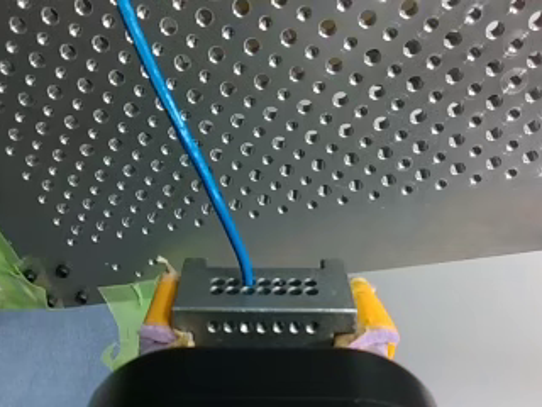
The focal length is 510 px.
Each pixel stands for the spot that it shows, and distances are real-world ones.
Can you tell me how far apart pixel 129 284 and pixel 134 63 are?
0.184m

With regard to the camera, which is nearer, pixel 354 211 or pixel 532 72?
pixel 532 72

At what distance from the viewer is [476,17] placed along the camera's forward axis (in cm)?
25.8

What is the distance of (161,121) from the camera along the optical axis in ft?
0.999

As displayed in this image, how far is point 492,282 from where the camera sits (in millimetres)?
369

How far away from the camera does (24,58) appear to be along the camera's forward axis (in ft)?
0.938

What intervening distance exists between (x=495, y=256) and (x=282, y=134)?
0.569 ft

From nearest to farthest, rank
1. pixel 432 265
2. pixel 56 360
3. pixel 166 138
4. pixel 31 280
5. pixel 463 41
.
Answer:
pixel 463 41
pixel 166 138
pixel 432 265
pixel 31 280
pixel 56 360

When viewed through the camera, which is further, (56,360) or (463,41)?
(56,360)

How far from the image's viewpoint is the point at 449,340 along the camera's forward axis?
413 millimetres

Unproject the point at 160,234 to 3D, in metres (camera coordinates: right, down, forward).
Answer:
(-0.079, 0.022, 0.362)

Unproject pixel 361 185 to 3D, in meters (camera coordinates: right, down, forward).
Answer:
(0.058, -0.011, 0.326)

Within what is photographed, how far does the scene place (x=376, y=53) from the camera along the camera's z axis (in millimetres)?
273

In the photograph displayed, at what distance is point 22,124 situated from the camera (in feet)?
1.025

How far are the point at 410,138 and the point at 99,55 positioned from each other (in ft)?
0.598

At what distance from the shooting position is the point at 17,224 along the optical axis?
14.40 inches

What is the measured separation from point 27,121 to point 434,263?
0.284 meters
